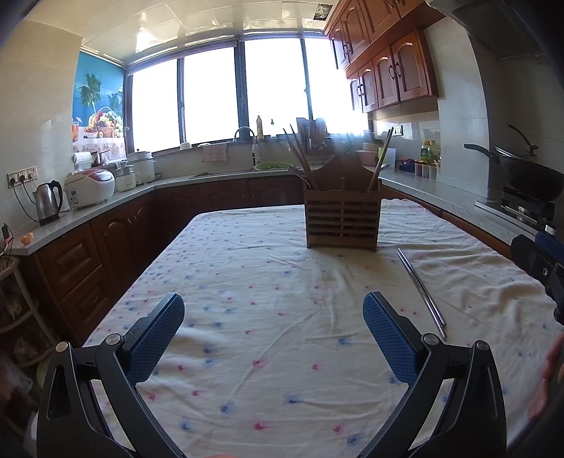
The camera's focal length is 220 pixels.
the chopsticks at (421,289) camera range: 0.26 m
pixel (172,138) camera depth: 1.98 m
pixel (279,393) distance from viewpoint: 0.15 m
